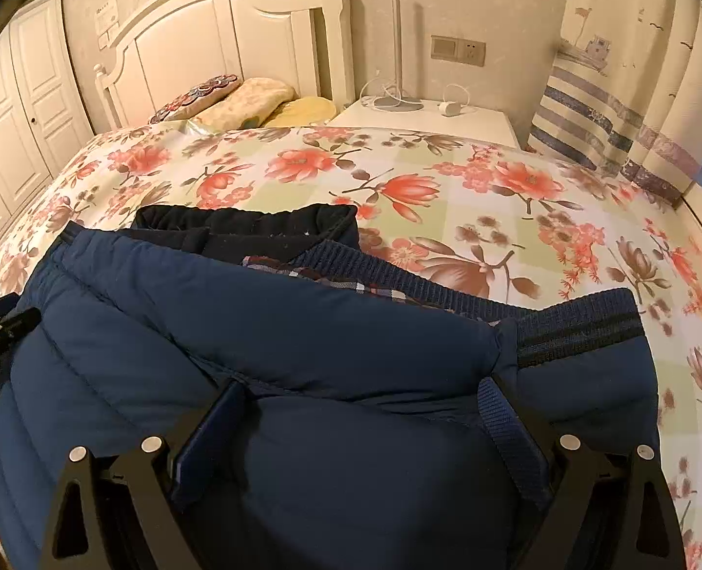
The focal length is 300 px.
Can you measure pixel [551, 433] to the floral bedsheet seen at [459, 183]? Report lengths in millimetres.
Approximately 233 millimeters.
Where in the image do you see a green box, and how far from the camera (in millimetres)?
No green box in view.
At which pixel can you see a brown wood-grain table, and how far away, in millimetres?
Not in view.
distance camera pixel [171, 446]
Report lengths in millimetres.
Approximately 63 millimeters.
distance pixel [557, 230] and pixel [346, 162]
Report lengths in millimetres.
Approximately 208 millimeters.
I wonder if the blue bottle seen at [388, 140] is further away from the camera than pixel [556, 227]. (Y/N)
Blue bottle not found.
